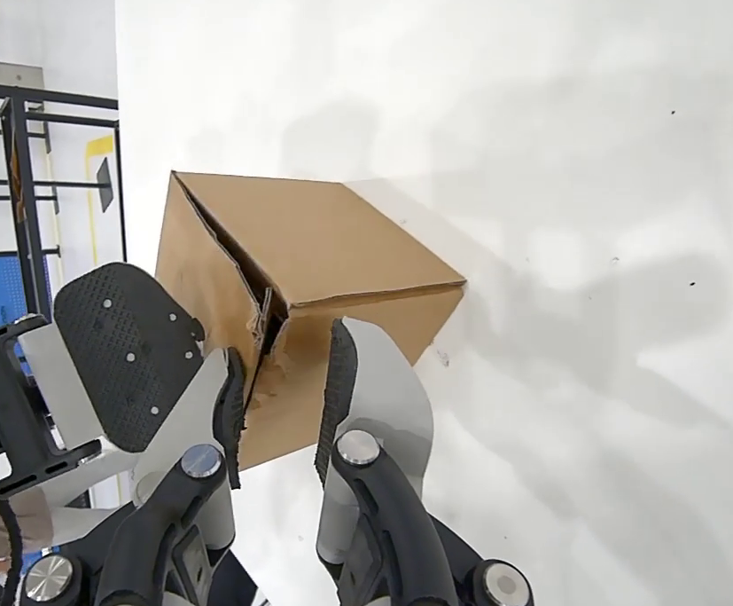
Question: Can you tell how far the point at (219,60) is from the camera?
Answer: Somewhere near 26.1 cm.

Question: So is the point at (66,235) further from the camera than 700 cm, would you say? True or false?
Answer: False

Question: Please compare the point at (216,41) and the point at (354,286) and say which is nearer to the camera.
Answer: The point at (354,286) is closer.

Question: Find the depth of the point at (649,253).
Answer: Maybe 11.9 cm.

Question: Determine the distance from the point at (66,235) to the point at (269,335).
Answer: Just about 362.7 cm.

Question: How far into the scene is the point at (269,335), counting from the camera?
Answer: Its depth is about 11.6 cm.

